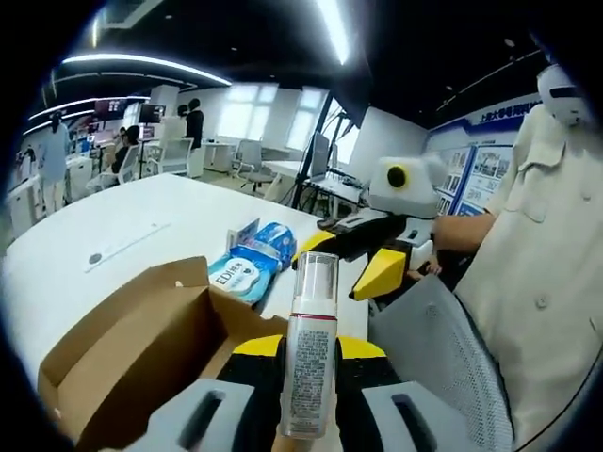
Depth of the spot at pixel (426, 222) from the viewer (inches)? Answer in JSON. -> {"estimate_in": 7.0}
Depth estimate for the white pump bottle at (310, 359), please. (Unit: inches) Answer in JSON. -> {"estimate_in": 3.8}
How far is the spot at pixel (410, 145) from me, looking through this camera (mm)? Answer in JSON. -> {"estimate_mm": 3537}
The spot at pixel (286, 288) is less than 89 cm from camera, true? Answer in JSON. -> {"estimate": true}
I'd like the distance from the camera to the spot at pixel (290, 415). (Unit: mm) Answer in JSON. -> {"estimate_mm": 79}
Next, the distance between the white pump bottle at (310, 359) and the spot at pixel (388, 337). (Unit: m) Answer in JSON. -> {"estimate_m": 0.278}
